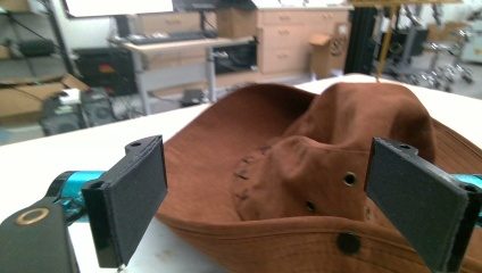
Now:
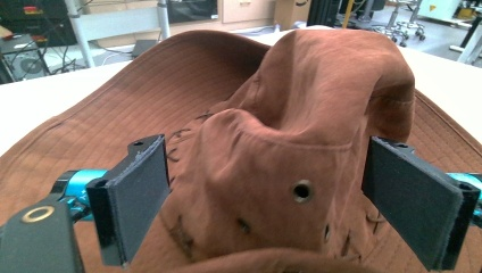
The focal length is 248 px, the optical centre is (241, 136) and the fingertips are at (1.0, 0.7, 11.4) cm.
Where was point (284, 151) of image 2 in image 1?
[337, 154]
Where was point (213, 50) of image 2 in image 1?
[268, 98]
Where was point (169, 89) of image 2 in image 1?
[235, 127]
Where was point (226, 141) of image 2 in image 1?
[294, 156]
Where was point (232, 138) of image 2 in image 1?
[299, 152]
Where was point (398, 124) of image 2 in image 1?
[424, 148]
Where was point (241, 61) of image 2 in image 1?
[293, 107]
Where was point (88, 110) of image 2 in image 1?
[179, 142]
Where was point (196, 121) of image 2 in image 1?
[256, 151]
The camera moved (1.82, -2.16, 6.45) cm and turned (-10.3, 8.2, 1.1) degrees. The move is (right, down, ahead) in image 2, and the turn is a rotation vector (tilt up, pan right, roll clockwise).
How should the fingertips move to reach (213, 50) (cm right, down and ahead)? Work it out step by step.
Match in image 1: (268, 98)
Lens distortion: small
Without the rotation = (268, 98) rotated by (10.3, -8.2, -1.1) degrees = (232, 51)
Shift in x = 232 − 213 = 19 px
Pixels from centre = 232 − 241 = -9 px
Depth = (focal length × move right − pixels from centre × move ahead) ÷ shift = (248 × 1.82 − (-9) × 6.45) ÷ 19 = (451.36 − (-58.05)) ÷ 19 = 509.41 ÷ 19 = 26.8 cm
Right of the camera = (x − centre x) × depth ÷ focal length = (213 − 241) × 26.8 ÷ 248 = -3.0 cm
Down from the camera = (y − centre y) × depth ÷ focal length = (50 − 136) × 26.8 ÷ 248 = -9.3 cm
Offset = (right, down, depth) − fingertips = (-3.0, -9.3, 26.8) − (1.0, 0.7, 11.4) = (-4.0, -10.0, 15.4) cm
Between the fingers? no
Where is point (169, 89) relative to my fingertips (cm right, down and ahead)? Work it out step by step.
Match in image 1: (235, 127)
Lens distortion: small
Without the rotation = (235, 127) rotated by (10.3, -8.2, -1.1) degrees = (198, 82)
Shift in x = 198 − 169 = 29 px
Pixels from centre = 198 − 241 = -43 px
Depth = (focal length × move right − pixels from centre × move ahead) ÷ shift = (248 × 1.82 − (-43) × 6.45) ÷ 29 = (451.36 − (-277.35)) ÷ 29 = 728.71 ÷ 29 = 25.1 cm
Right of the camera = (x − centre x) × depth ÷ focal length = (169 − 241) × 25.1 ÷ 248 = -7.3 cm
Down from the camera = (y − centre y) × depth ÷ focal length = (89 − 136) × 25.1 ÷ 248 = -4.8 cm
Offset = (right, down, depth) − fingertips = (-7.3, -4.8, 25.1) − (1.0, 0.7, 11.4) = (-8.3, -5.5, 13.7) cm
Between the fingers? no
